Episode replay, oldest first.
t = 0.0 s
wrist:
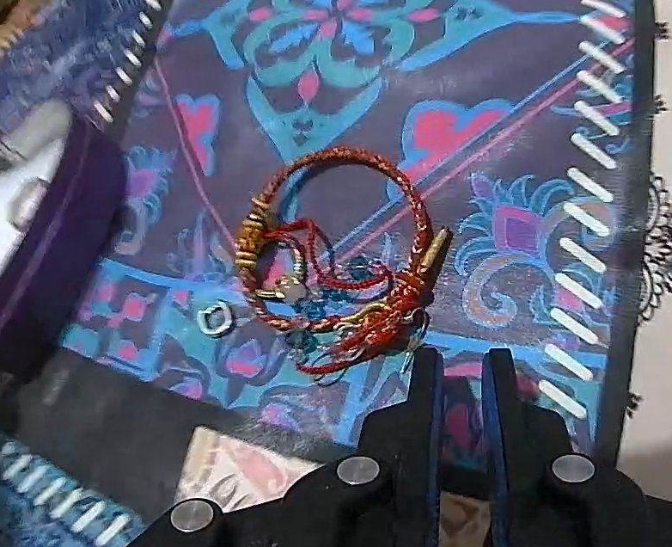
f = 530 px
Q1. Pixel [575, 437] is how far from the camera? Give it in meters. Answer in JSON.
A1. {"value_m": 0.116}

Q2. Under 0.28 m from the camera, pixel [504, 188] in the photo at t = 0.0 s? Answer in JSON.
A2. {"value": true}

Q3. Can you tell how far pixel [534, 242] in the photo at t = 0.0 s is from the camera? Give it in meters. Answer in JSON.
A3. {"value_m": 0.138}

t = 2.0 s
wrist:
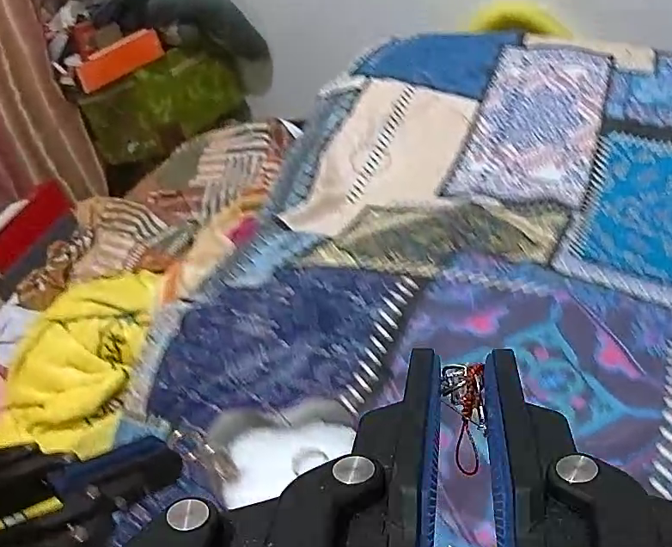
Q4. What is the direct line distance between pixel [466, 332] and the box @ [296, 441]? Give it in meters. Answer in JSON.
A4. {"value_m": 0.132}

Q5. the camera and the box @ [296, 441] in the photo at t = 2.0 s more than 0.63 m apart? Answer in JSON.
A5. {"value": false}

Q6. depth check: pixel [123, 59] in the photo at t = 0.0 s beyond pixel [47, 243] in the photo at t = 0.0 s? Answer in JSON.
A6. {"value": true}

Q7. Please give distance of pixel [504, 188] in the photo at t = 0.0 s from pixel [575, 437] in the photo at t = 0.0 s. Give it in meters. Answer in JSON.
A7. {"value_m": 0.071}

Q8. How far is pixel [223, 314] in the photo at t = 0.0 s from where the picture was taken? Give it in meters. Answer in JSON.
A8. {"value_m": 0.163}

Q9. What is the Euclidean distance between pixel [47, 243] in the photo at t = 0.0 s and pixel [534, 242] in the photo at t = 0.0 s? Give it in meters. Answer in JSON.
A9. {"value_m": 0.156}

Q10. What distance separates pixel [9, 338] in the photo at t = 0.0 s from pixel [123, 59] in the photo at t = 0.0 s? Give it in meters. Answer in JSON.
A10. {"value_m": 0.137}

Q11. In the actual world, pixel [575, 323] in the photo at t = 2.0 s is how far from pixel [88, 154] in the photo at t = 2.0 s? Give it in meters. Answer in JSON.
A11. {"value_m": 1.887}

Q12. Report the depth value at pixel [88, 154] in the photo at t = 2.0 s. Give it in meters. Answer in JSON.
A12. {"value_m": 1.797}

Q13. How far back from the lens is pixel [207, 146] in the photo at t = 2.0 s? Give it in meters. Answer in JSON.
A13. {"value_m": 1.244}

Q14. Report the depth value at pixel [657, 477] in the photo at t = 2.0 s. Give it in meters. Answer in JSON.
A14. {"value_m": 0.238}

